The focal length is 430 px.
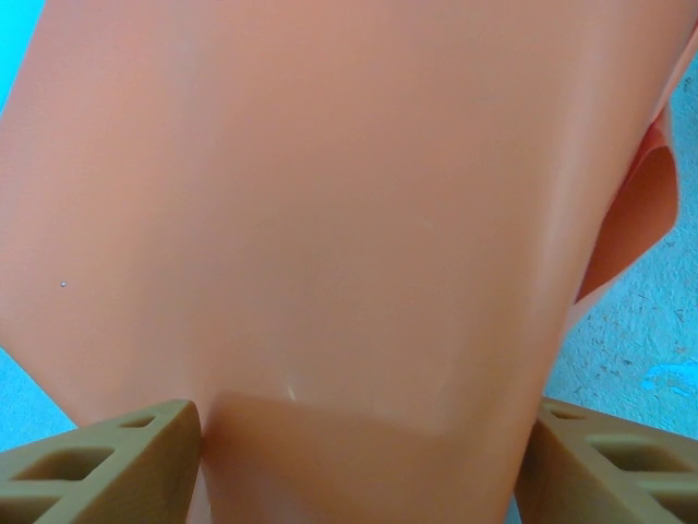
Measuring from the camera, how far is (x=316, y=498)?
7.7 cm

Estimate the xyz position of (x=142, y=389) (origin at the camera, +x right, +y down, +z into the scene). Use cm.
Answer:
(-5.0, 3.2, 10.5)

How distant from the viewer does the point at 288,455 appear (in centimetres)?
8.1

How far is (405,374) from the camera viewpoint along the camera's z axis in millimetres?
73

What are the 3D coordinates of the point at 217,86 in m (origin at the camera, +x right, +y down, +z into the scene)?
(-0.032, -0.043, 0.106)

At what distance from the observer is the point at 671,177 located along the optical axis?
11.1 cm

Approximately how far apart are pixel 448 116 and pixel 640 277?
0.081m

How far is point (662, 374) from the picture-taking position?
0.111m

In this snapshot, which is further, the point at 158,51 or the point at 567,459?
the point at 158,51

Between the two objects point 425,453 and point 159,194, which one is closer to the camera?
point 425,453

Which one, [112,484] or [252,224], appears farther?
[252,224]

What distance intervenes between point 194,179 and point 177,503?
7.1cm

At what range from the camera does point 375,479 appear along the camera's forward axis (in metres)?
0.072

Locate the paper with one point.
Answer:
(328, 197)

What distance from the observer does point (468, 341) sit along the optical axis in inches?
2.79

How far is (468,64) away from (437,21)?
0.038 ft

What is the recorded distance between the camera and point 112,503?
62 millimetres

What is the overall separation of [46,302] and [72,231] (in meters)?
0.024
